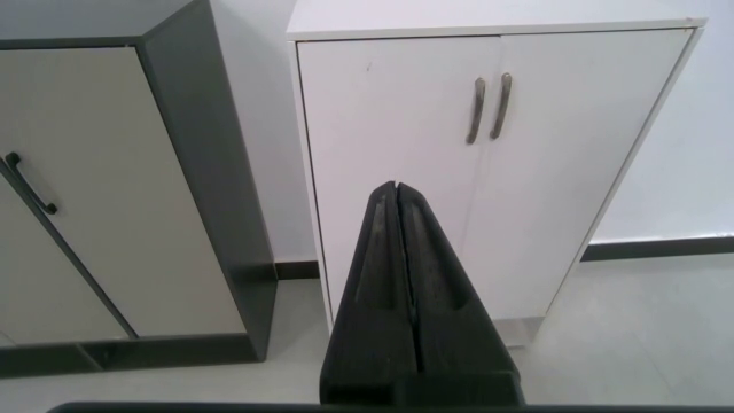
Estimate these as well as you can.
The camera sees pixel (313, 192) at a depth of 0.555 m.
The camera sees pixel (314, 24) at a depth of 0.433 m.
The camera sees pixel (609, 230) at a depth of 1.030 m.
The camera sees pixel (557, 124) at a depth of 0.503 m.
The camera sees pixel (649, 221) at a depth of 1.019 m.
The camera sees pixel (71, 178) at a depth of 0.516 m.
